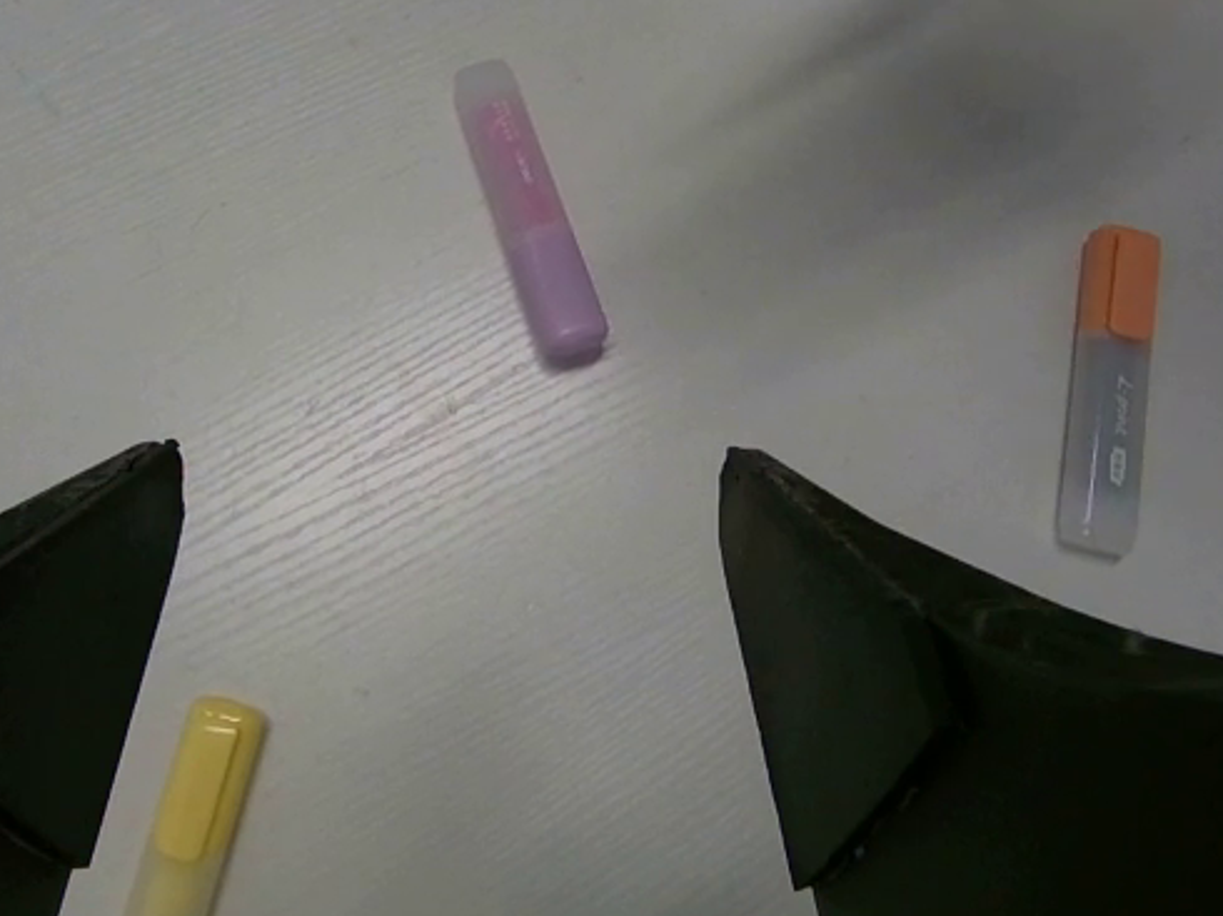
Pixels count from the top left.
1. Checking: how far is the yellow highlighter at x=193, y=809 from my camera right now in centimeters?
28.8
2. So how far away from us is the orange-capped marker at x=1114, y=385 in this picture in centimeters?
33.2
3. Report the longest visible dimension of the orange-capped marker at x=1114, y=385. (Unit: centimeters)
11.7
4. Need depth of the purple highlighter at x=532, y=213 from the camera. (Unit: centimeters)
34.5
